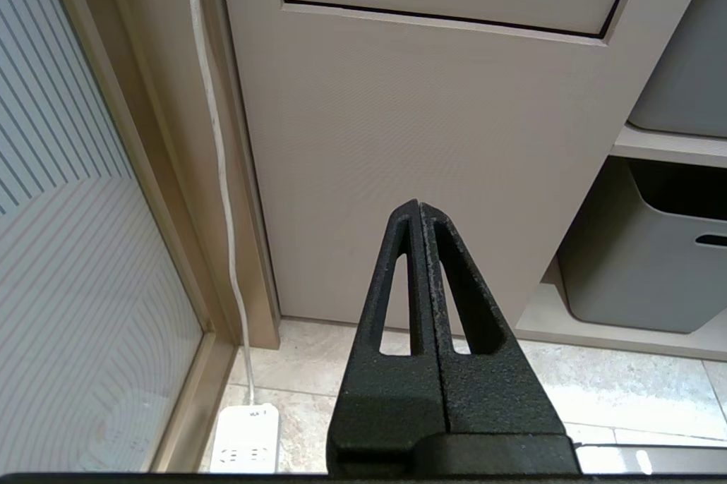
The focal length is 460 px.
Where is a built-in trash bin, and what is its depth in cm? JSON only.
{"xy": [685, 231], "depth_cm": 62.6}
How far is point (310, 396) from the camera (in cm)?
78.2
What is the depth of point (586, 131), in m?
0.495
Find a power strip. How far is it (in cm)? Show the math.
Pixel: (245, 444)
Endpoints: (214, 438), (279, 438)
Apparent size = 279 - 214 = 65 px
Actual size ≈ 9.8 cm
Distance from the camera = focal length · actual size / apparent size = 460 · 9.8 / 65 = 69.4 cm
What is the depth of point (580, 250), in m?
0.820
